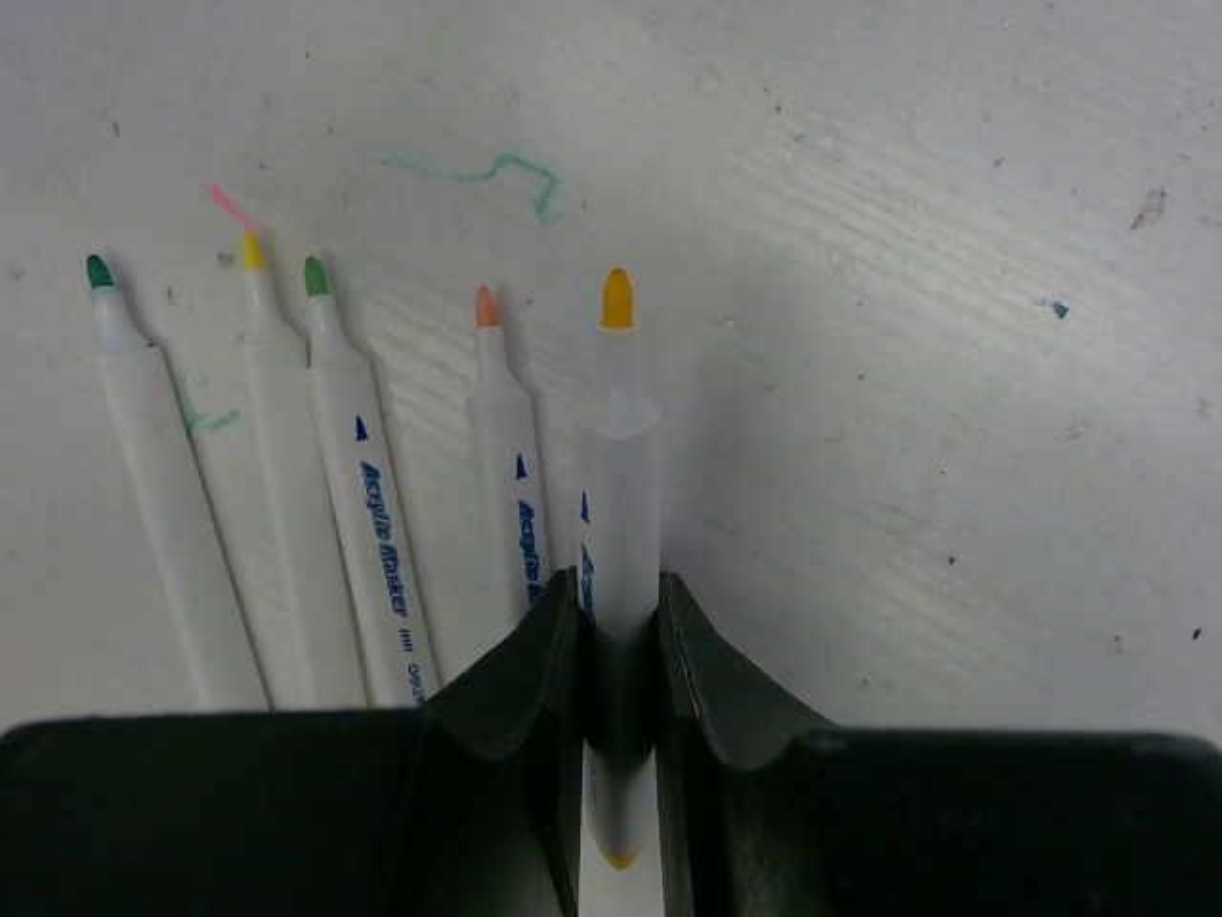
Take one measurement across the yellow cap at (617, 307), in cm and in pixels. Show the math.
Physical span ≈ 1.1 cm
Endpoints: (617, 270), (617, 329)
Span in pixels = 329 - 270 = 59 px
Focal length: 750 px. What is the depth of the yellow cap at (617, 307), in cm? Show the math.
Depth = focal length · physical span / span in pixels = 750 · 1.1 / 59 = 14.0 cm
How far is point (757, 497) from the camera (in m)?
0.144
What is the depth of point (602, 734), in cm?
13.0
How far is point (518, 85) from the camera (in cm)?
13.5
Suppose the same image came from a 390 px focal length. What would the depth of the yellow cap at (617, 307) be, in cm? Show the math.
Depth = focal length · physical span / span in pixels = 390 · 1.1 / 59 = 7.3 cm
